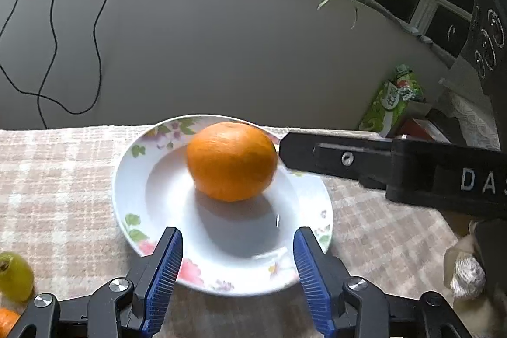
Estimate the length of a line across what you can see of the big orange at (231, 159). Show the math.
Actual size ≈ 6.1 cm
Opposite edges: (231, 122), (231, 201)
Size in pixels = 201 - 122 = 79 px
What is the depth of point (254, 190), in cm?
20.4
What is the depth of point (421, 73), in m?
0.778
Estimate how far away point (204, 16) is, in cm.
46.9
